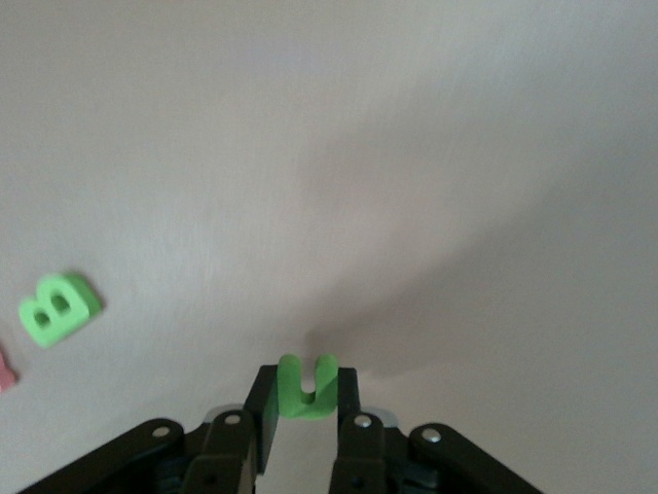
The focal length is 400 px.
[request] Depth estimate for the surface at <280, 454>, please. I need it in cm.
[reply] 18.4 cm.
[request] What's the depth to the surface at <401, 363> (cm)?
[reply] 17.4 cm.
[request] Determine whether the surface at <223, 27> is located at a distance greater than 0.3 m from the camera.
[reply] No.
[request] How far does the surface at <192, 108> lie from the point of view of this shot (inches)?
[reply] 6.3 in.
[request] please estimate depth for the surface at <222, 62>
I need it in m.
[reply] 0.156 m.
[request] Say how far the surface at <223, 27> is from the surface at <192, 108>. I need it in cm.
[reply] 3.3 cm.
